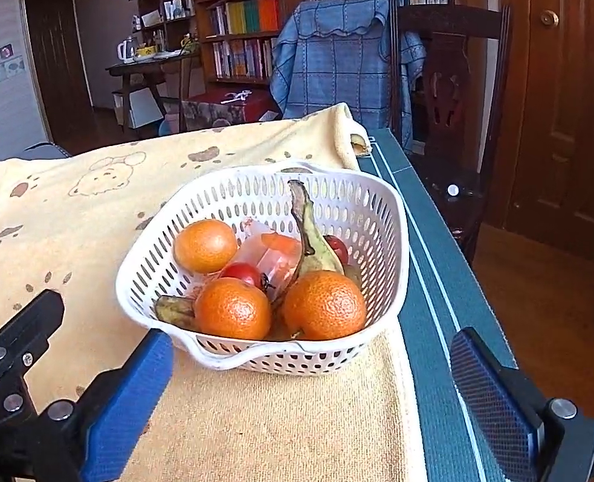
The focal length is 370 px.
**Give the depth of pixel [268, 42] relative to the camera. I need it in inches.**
~67.6 in

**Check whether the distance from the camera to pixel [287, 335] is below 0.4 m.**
yes

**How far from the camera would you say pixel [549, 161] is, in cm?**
~118.0 cm

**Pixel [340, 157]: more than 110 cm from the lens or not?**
no

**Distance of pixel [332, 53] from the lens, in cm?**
~123.7 cm

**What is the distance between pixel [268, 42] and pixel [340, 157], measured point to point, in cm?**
~158.7 cm

